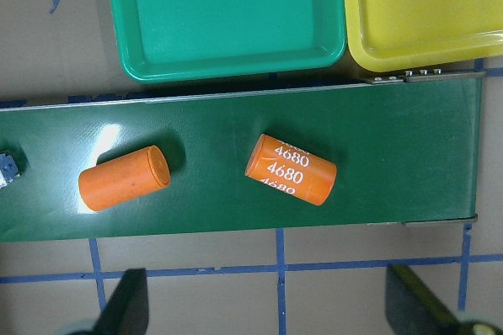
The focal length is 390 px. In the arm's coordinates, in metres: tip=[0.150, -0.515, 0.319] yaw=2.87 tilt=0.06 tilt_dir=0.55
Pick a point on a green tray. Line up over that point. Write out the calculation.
Green tray: at (219, 3)
Going straight down, the gripper lands at: (256, 156)
Offset right in the picture ≈ -0.038 m
Offset up in the picture ≈ 0.161 m
Picture right, in the arm's axes = (cos(yaw), sin(yaw)) = (cos(2.87), sin(2.87)) = (-0.963, 0.268)
Picture up, in the arm's axes = (-sin(yaw), cos(yaw)) = (-0.268, -0.963)
Move = offset right × picture right + offset up × picture up = -0.038 × (-0.963, 0.268) + 0.161 × (-0.268, -0.963) = (-0.007, -0.165) m
New position = tip + move = (0.150, -0.515) + (-0.007, -0.165) = (0.143, -0.680) m
Length of the move = √((-0.007)² + (-0.165)²) = 0.165 m
Lined up to begin with (within 0.02 m)? 0.165 ≥ 0.02, so no
